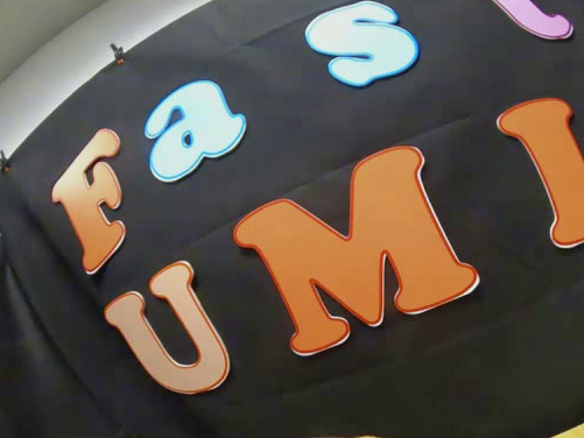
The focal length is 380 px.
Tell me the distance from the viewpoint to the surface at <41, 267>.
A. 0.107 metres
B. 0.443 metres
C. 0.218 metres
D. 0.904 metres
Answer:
D. 0.904 metres
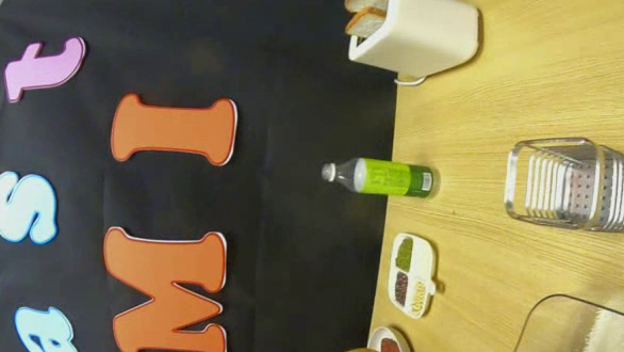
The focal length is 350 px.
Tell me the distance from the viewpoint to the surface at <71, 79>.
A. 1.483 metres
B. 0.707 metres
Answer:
B. 0.707 metres
